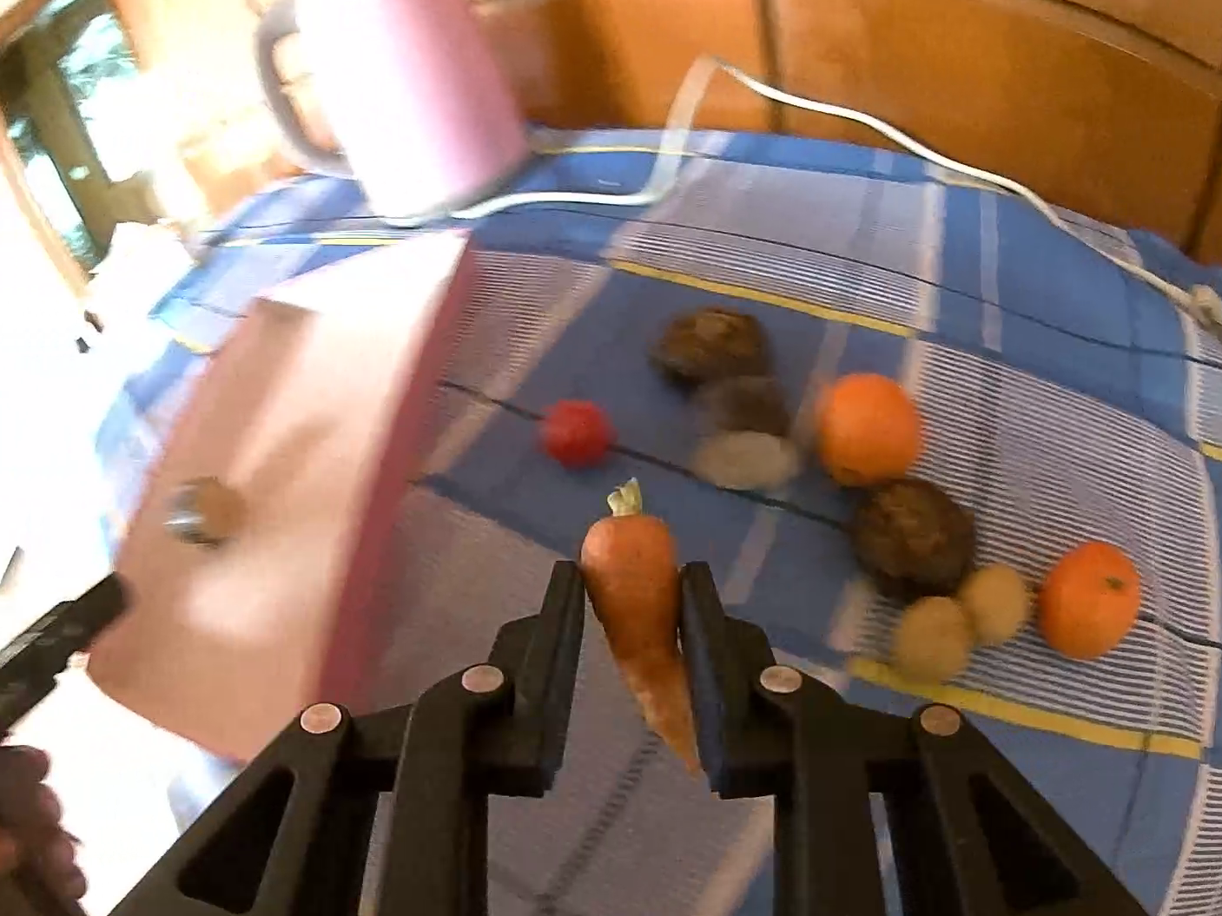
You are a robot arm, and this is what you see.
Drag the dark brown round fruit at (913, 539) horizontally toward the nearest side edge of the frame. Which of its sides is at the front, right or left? right
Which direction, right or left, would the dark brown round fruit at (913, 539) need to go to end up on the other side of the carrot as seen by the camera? left
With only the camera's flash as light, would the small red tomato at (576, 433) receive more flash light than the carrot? no
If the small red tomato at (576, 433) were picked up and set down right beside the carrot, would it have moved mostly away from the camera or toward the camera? toward the camera
